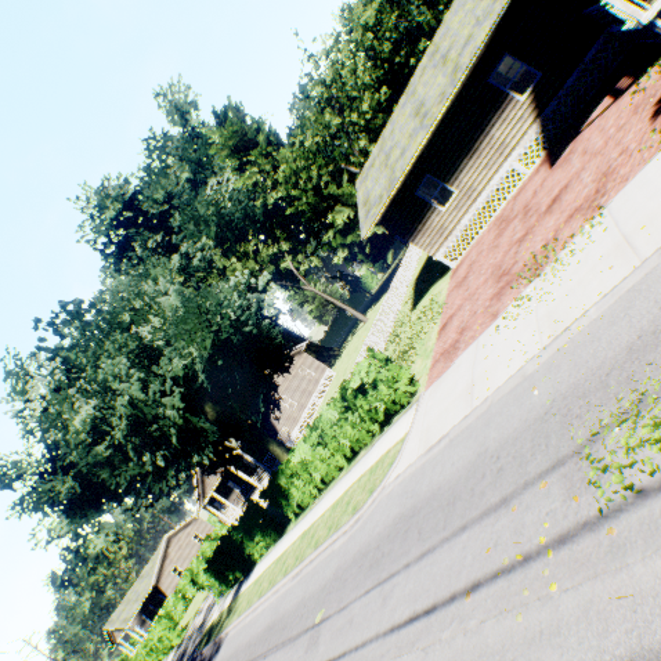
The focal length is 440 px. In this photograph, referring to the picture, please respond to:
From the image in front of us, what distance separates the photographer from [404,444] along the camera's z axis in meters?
12.7

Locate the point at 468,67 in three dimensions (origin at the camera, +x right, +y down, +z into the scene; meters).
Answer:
(4.95, -9.64, 16.87)

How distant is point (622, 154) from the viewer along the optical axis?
11217 millimetres

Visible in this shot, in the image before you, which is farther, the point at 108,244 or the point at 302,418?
the point at 108,244

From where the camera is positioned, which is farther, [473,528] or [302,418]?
[302,418]

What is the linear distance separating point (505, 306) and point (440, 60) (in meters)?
13.5

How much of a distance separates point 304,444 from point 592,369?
1227 cm

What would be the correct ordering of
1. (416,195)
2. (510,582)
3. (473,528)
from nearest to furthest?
(510,582) < (473,528) < (416,195)

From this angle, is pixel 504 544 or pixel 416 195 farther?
pixel 416 195

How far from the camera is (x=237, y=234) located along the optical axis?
47.8 m

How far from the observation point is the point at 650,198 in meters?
8.53

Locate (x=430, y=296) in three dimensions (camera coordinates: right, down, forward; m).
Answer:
(5.02, -1.72, 23.24)

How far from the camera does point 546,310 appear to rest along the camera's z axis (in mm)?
9564

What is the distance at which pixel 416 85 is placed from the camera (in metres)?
21.9

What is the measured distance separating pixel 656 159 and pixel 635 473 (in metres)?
7.19

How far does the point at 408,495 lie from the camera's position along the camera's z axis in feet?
34.1

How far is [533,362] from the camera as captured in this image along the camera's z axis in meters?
8.84

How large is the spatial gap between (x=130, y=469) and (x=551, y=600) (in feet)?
48.2

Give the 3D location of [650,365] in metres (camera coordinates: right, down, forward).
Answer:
(4.01, 0.45, 6.00)

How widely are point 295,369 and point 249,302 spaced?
24.8 metres

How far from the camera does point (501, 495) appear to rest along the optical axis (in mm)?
7165

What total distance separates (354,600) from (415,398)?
6398 millimetres

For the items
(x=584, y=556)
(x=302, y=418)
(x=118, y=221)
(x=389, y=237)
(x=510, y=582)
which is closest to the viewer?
(x=584, y=556)
